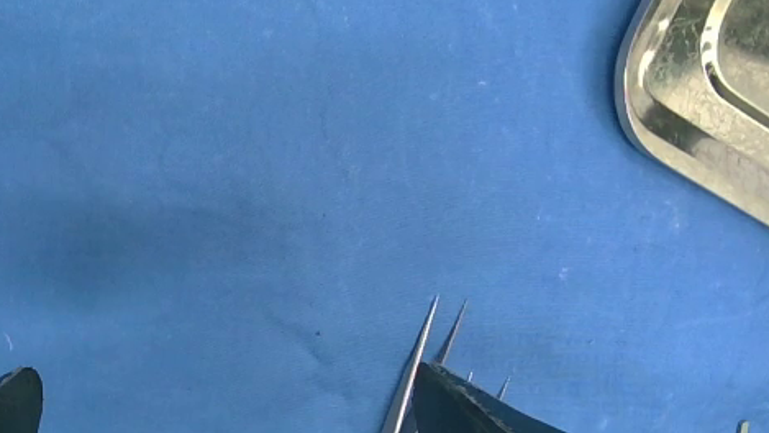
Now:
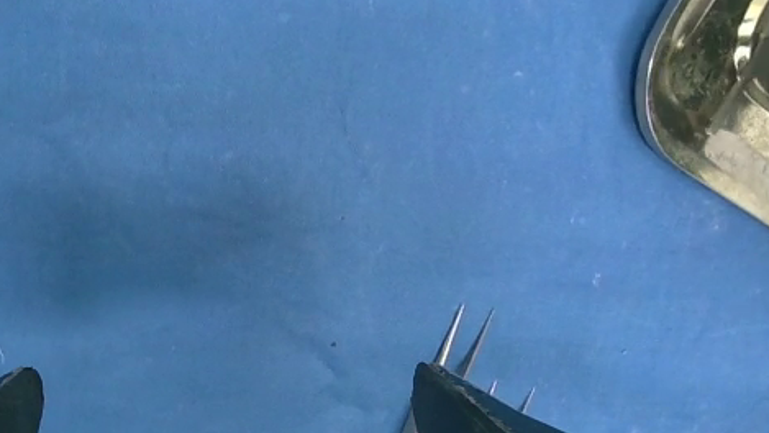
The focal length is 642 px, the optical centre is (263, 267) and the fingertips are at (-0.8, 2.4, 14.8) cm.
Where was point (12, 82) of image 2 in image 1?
[22, 92]
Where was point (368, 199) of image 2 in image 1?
[347, 197]
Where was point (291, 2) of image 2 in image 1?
[273, 19]
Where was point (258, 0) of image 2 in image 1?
[244, 18]
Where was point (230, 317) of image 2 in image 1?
[221, 307]
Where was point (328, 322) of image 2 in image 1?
[313, 312]
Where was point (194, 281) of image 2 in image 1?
[187, 273]
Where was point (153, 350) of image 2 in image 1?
[150, 339]
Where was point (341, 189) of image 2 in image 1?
[322, 189]
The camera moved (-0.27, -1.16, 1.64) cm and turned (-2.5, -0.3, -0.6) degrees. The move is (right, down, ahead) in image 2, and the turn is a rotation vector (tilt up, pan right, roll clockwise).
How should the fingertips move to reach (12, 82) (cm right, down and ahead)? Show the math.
Match in image 1: (22, 92)
Lens distortion: small
With the camera's turn undone = (22, 92) rotated by (2.5, 0.3, 0.6) degrees = (25, 59)
Disparity in y = 59 - 82 = -23 px
Pixels from centre = 59 - 267 = -208 px
Depth = (focal length * move down - pixels from centre * move ahead) / disparity = (642 * (-1.16) - (-208) * 1.64) / (-23) = (-744.72 - (-341.12)) / (-23) = -403.6 / (-23) = 17.5 cm
Right of the camera = (x - centre x) * depth / focal length = (12 - 263) * 17.5 / 642 = -6.8 cm
Down from the camera = (y - centre y) * depth / focal length = (82 - 267) * 17.5 / 642 = -5.0 cm
Offset = (right, down, depth) - fingertips = (-6.8, -5.0, 17.5) - (-0.8, 2.4, 14.8) = (-6.0, -7.4, 2.7) cm
Between the fingers? no
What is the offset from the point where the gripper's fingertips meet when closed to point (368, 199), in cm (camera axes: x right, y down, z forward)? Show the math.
Match in image 1: (347, 197)
Lens distortion: small
With the camera's turn undone = (347, 197) rotated by (2.5, 0.3, 0.6) degrees = (352, 169)
Disparity in y = 169 - 199 = -30 px
Pixels from centre = 169 - 267 = -98 px
Depth = (focal length * move down - pixels from centre * move ahead) / disparity = (642 * (-1.16) - (-98) * 1.64) / (-30) = (-744.72 - (-160.72)) / (-30) = -584 / (-30) = 19.5 cm
Right of the camera = (x - centre x) * depth / focal length = (368 - 263) * 19.5 / 642 = 3.2 cm
Down from the camera = (y - centre y) * depth / focal length = (199 - 267) * 19.5 / 642 = -2.1 cm
Offset = (right, down, depth) - fingertips = (3.2, -2.1, 19.5) - (-0.8, 2.4, 14.8) = (4.0, -4.5, 4.7) cm
Between the fingers? no
